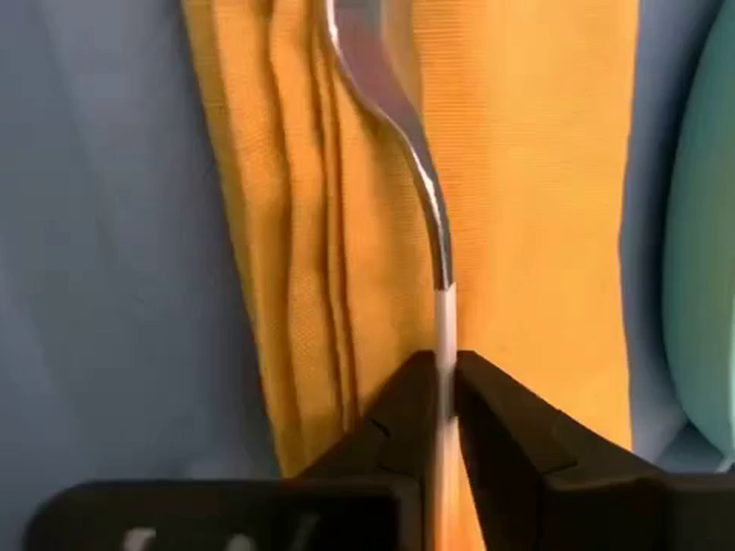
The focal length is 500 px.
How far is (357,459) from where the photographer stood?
0.06m

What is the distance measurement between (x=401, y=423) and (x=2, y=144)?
0.06m

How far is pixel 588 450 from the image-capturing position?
6.1 cm

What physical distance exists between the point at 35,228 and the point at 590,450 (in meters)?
0.08

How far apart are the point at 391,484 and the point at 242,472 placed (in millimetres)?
67

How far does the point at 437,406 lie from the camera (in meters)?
0.09

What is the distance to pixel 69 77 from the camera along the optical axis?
6.4 cm

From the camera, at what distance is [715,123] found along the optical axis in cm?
15.8

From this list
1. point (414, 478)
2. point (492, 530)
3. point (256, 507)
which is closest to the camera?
point (256, 507)

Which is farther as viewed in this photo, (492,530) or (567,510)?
(492,530)

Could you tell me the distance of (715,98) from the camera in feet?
0.52

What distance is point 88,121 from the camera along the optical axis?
6.7cm

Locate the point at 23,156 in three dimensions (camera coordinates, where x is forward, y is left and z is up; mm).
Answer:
(64, 43, 15)

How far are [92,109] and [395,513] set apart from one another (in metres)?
0.06

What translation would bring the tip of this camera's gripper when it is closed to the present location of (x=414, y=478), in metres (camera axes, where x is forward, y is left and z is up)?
(-0.052, 0.011, -0.003)

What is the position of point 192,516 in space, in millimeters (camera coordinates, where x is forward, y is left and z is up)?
(36, 13, -18)

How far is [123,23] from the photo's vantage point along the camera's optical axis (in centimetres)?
6.7

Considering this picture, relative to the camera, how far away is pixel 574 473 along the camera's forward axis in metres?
0.06

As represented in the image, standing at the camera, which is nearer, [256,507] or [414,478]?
[256,507]

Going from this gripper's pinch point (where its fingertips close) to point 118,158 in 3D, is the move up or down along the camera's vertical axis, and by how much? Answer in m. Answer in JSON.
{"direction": "up", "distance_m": 0.037}

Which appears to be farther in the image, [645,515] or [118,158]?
[118,158]

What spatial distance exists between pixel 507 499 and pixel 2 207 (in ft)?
0.25

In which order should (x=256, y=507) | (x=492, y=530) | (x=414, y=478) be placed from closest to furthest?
(x=256, y=507) < (x=414, y=478) < (x=492, y=530)

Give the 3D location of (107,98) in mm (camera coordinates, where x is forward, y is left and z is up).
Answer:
(68, 35, 24)

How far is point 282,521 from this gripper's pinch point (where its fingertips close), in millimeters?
76
